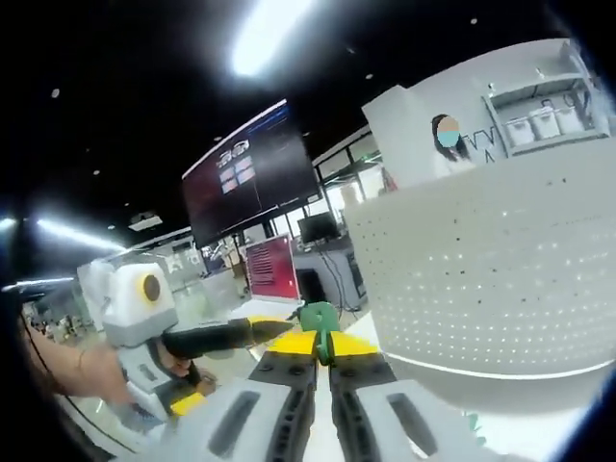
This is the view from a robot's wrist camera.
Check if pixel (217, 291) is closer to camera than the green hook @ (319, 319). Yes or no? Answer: no
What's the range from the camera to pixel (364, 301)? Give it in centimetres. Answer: 254.7 centimetres
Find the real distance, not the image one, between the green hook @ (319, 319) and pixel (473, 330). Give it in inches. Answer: 11.9 inches
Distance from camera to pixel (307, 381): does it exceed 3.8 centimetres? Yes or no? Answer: yes
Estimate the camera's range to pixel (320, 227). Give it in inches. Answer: 118.9 inches
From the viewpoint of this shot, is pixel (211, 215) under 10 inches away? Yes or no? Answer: no
